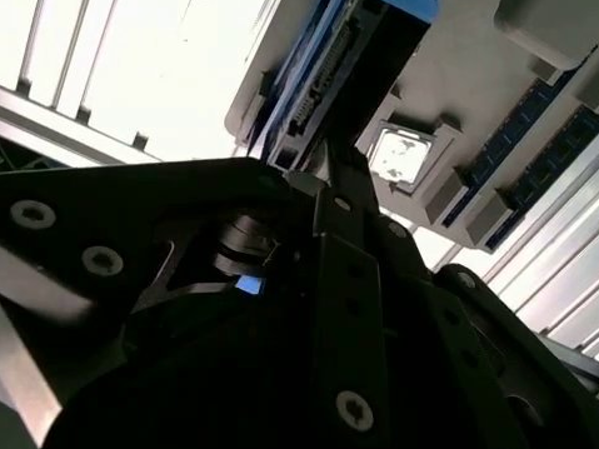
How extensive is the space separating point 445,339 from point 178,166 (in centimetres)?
6.3

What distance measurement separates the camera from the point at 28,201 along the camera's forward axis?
7.7 centimetres

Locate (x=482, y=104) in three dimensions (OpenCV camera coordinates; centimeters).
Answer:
(11.3, -7.4, 30.4)

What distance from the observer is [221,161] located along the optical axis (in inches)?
4.40

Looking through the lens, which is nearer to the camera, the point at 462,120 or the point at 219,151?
the point at 462,120

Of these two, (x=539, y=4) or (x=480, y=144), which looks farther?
(x=480, y=144)

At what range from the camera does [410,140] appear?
30.4cm

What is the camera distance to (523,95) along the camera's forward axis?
11.79 inches

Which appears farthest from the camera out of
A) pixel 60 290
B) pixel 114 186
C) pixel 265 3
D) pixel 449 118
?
pixel 449 118

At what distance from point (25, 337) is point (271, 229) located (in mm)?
57

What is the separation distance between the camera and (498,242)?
12.94 inches

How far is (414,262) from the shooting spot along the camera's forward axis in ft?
0.39

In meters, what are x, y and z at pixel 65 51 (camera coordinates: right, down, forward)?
(-0.144, -0.106, 0.297)

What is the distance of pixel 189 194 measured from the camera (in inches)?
3.85

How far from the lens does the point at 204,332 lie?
7.9 cm

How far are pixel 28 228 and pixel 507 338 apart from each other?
0.10 meters

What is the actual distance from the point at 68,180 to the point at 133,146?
26.1 centimetres

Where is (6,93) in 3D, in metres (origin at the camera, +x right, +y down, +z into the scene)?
(-0.187, -0.084, 0.309)

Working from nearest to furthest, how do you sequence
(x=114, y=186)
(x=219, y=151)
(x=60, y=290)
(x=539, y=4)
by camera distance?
(x=60, y=290) → (x=114, y=186) → (x=539, y=4) → (x=219, y=151)

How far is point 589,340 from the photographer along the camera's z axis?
1.391 feet

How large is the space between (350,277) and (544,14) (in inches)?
4.32

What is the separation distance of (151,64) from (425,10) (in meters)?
0.22

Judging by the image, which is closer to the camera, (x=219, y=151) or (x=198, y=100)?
(x=198, y=100)
